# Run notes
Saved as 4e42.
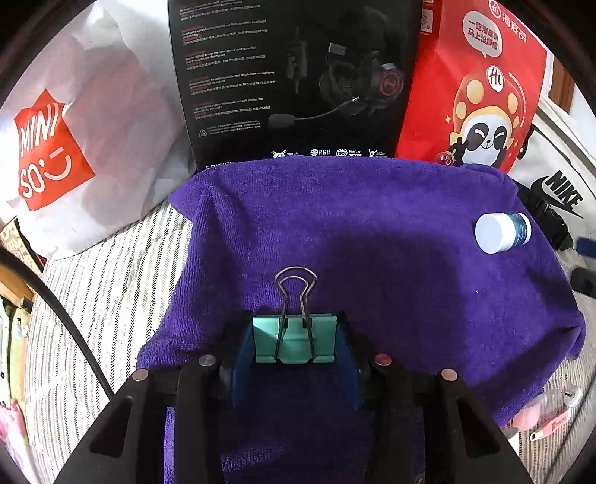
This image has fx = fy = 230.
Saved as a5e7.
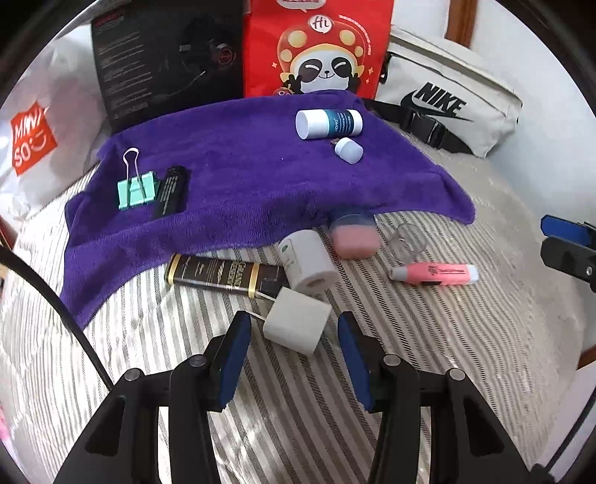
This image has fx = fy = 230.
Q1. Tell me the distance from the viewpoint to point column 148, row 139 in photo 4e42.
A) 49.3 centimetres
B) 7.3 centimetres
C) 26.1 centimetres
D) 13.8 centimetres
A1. D) 13.8 centimetres

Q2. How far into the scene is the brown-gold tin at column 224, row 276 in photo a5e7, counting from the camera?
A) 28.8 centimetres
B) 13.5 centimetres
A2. B) 13.5 centimetres

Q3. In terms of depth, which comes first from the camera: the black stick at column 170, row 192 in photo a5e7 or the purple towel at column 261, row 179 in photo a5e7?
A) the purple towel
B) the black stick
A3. B) the black stick

